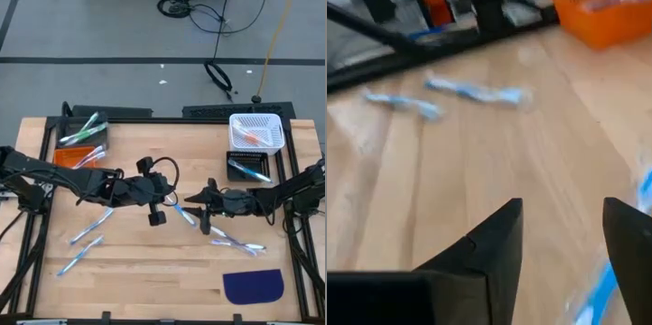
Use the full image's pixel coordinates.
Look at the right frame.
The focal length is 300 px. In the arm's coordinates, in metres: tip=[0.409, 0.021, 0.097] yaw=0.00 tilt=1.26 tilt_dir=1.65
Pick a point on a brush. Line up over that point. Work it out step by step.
Brush: pixel (603, 285)
Where the gripper would land: (593, 323)
Gap right in the image ≈ 0.009 m
Gap up in the image ≈ 0.021 m
Image right, in the arm's axes = (cos(yaw), sin(yaw)) = (cos(0.00), sin(0.00)) = (1.000, 0.000)
Image up, in the arm's axes = (-sin(yaw), cos(yaw)) = (0.000, 1.000)
Move = gap right * image right + gap up * image up = 0.009 * (1.000, 0.000) + 0.021 * (0.000, 1.000) = (0.009, 0.021) m
Goal = tip + move = (0.409, 0.021) + (0.009, 0.021) = (0.418, 0.042) m
Length of the move = sqrt(0.009^2 + 0.021^2) = 0.023 m
Lined up before the move (within 0.02 m)? 0.023 >= 0.02, so no
